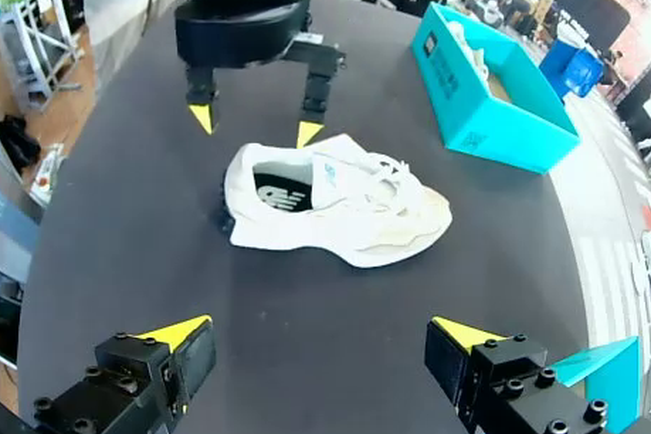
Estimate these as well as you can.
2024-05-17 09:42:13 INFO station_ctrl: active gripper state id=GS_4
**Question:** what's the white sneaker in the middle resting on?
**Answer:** a dark grey table

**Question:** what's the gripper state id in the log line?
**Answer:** GS_4

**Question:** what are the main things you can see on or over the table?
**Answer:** a white sneaker, teal box, black grippers with yellow tips

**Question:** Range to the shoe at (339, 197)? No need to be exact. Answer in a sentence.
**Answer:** Along the camera's viewing axis, the shoe at (339, 197) is 299 mm out.

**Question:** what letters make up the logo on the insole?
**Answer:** nb

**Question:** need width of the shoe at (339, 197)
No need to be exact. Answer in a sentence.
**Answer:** The width of the shoe at (339, 197) is 131 mm.

